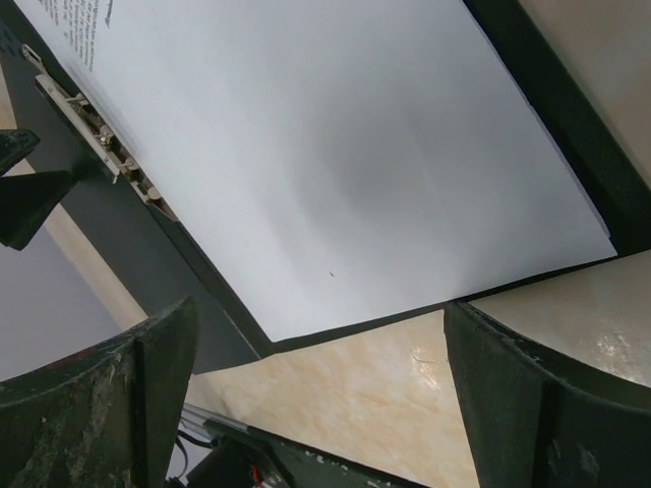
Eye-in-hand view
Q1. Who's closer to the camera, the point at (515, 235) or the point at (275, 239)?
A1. Pretty sure it's the point at (515, 235).

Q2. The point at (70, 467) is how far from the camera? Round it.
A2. It's roughly 0.07 m from the lens.

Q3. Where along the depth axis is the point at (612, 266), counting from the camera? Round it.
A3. Somewhere near 0.11 m.

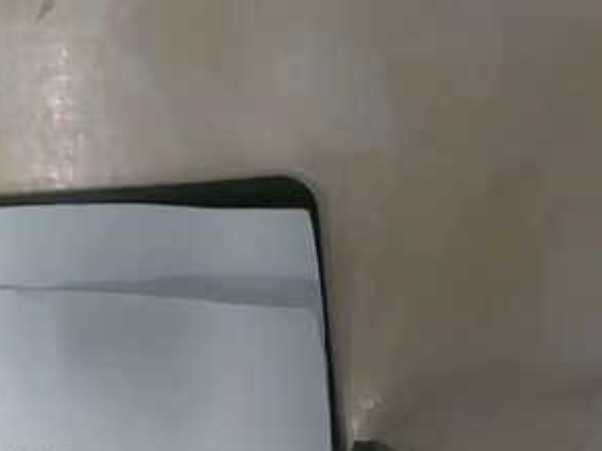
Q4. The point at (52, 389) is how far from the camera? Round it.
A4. It's roughly 0.16 m from the lens.

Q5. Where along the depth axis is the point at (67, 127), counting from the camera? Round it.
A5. Somewhere near 0.15 m.

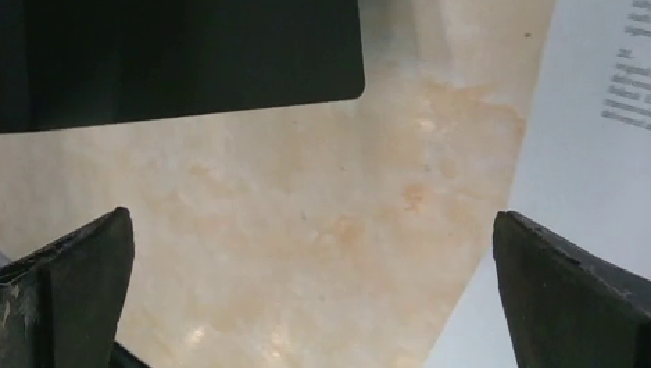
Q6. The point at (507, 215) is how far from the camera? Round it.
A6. It's roughly 0.14 m from the lens.

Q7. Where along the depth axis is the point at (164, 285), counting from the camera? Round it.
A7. Somewhere near 0.43 m.

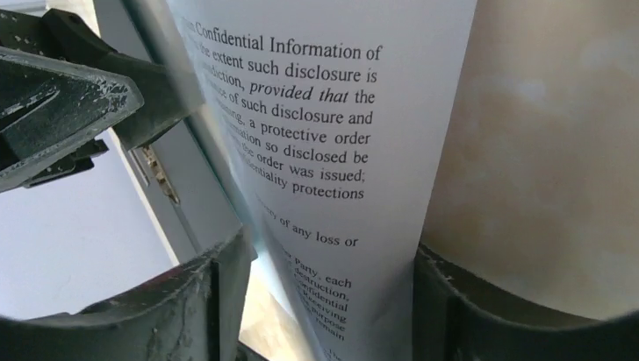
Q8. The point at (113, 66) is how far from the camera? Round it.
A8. It's roughly 0.25 m from the lens.

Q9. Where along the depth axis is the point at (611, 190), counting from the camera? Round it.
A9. Somewhere near 0.08 m.

